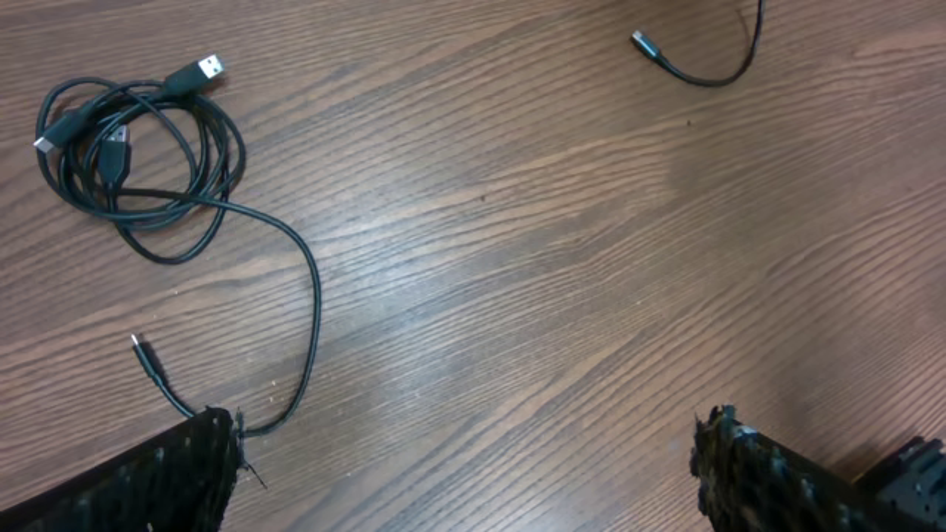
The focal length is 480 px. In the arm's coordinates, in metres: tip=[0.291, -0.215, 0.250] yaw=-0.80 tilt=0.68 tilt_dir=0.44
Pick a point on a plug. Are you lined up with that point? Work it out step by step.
Plug: pixel (185, 82)
Where the gripper would land if it went straight down: (378, 377)
Offset right in the image ≈ -0.139 m
Offset up in the image ≈ 0.193 m
Image right, in the arm's axes = (cos(yaw), sin(yaw)) = (cos(-0.80), sin(-0.80)) = (0.697, -0.717)
Image up, in the arm's axes = (-sin(yaw), cos(yaw)) = (0.717, 0.697)
Move = offset right × image right + offset up × image up = -0.139 × (0.697, -0.717) + 0.193 × (0.717, 0.697) = (0.041, 0.234) m
Target = tip + move = (0.291, -0.215) + (0.041, 0.234) = (0.332, 0.019) m
Length of the move = √(0.041² + 0.234²) = 0.238 m
Lined up (within 0.02 m)? 0.238 ≥ 0.02, so no
